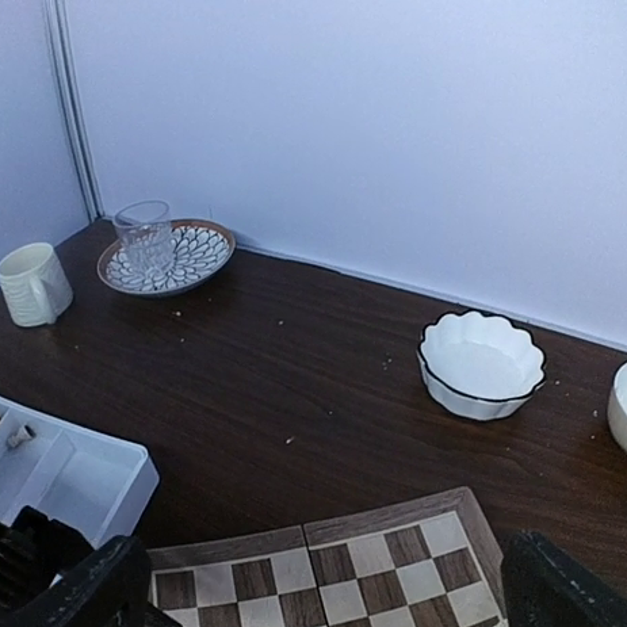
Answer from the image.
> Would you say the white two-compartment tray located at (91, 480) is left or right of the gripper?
left
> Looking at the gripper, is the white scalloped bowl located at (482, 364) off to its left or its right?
right
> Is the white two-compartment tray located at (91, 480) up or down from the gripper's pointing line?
down
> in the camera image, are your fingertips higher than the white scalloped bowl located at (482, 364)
no
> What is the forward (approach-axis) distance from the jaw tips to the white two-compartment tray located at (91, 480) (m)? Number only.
0.225
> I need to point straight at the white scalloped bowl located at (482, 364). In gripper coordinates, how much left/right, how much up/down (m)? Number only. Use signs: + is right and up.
[0.181, -0.155]
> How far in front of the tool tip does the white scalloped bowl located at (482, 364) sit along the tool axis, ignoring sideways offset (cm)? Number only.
37.1
